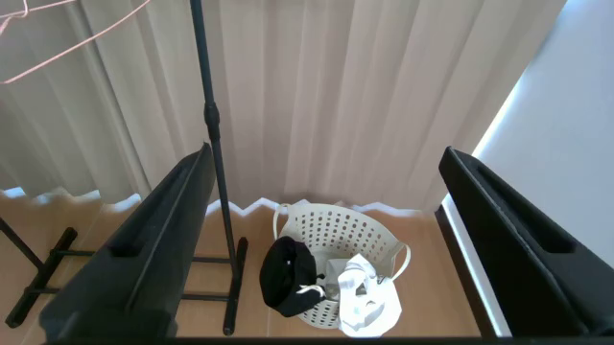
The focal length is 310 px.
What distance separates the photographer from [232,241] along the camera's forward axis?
3.497 feet

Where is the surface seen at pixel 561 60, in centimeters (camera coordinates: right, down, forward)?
(77.8, -34.7, 93.9)

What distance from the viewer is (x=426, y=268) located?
143.4cm

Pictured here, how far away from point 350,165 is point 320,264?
0.46 meters

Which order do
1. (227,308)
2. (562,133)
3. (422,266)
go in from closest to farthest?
(562,133), (227,308), (422,266)

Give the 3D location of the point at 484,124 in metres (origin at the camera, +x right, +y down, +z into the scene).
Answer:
(0.704, -0.198, 1.221)

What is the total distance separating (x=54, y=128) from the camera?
1207mm

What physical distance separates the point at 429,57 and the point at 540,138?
0.45 metres

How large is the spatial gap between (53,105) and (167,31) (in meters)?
0.57

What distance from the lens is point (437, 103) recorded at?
1176 mm

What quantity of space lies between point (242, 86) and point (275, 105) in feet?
0.48

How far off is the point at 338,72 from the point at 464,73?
0.44 metres

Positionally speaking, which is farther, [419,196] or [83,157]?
[419,196]

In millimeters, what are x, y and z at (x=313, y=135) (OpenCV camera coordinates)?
(30, -161, 1305)

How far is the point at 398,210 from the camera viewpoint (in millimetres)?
1670

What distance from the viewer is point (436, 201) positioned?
5.228 ft

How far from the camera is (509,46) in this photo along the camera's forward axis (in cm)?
101.1

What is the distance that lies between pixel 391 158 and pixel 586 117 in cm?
67.1

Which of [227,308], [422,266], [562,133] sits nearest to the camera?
[562,133]

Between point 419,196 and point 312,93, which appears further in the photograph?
point 419,196

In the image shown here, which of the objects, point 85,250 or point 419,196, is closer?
point 85,250

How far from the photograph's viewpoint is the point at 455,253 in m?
1.46

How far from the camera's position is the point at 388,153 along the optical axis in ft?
4.48
